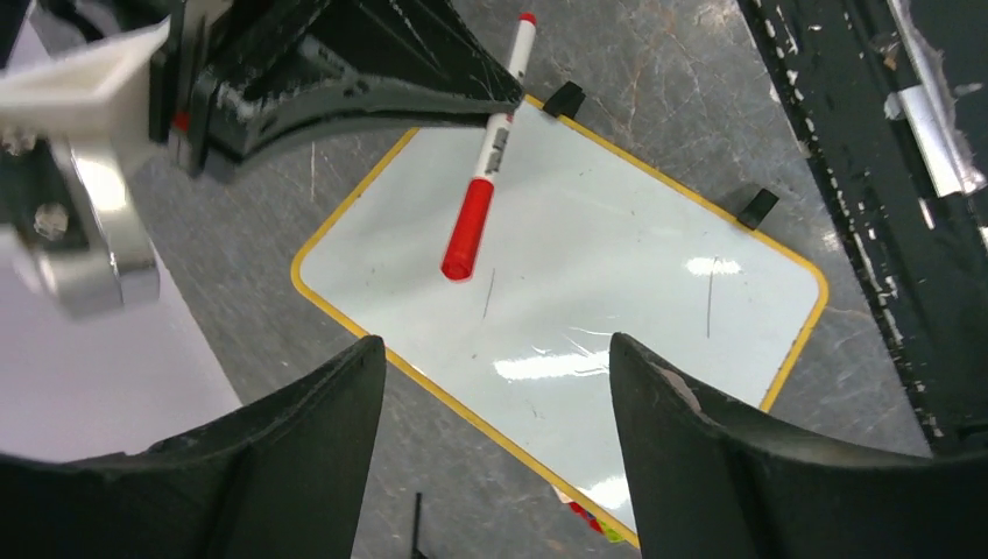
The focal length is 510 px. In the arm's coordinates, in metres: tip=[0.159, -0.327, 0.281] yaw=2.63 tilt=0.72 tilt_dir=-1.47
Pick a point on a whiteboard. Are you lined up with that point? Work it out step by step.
Whiteboard: at (612, 256)
Spot straight below the gripper: (648, 217)
Gap right in the image: about -0.016 m
Gap up in the image: about -0.023 m
Image right, in the arm's axes = (cos(yaw), sin(yaw)) = (cos(2.63), sin(2.63)) = (-0.872, 0.490)
Image up, in the arm's axes = (-sin(yaw), cos(yaw)) = (-0.490, -0.872)
Move = gap right * image right + gap up * image up = -0.016 * (-0.872, 0.490) + (-0.023) * (-0.490, -0.872) = (0.025, 0.012) m
New position = tip + move = (0.159, -0.327) + (0.025, 0.012) = (0.184, -0.315) m
Distance to move = sqrt(0.025^2 + 0.012^2) = 0.028 m
Lined up (within 0.02 m)? 0.028 >= 0.02, so no
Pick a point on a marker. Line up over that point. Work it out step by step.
Marker: at (467, 232)
Spot straight below the gripper: (648, 217)
Gap right in the image: about -0.031 m
Gap up in the image: about 0.024 m, ignoring height (the point only appears below the landing spot because of the viewpoint)
Image right, in the arm's axes = (cos(yaw), sin(yaw)) = (cos(2.63), sin(2.63)) = (-0.872, 0.490)
Image up, in the arm's axes = (-sin(yaw), cos(yaw)) = (-0.490, -0.872)
Move = gap right * image right + gap up * image up = -0.031 * (-0.872, 0.490) + 0.024 * (-0.490, -0.872) = (0.015, -0.036) m
New position = tip + move = (0.159, -0.327) + (0.015, -0.036) = (0.174, -0.363) m
Distance to move = sqrt(0.015^2 + (-0.036)^2) = 0.039 m
Already lined up (within 0.02 m)? 0.039 >= 0.02, so no
